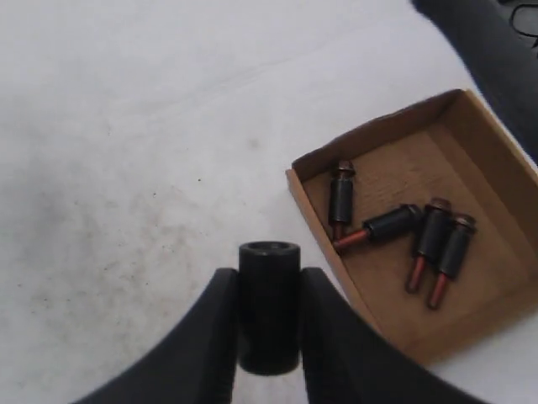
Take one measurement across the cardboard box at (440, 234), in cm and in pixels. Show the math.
True size ≈ 16.0 cm
Opposite edges: (379, 119), (492, 330)
Apparent size = √((492 − 379)² + (330 − 119)²) = 239 px
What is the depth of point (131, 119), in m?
0.340
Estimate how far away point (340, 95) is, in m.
0.350
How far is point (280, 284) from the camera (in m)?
0.109
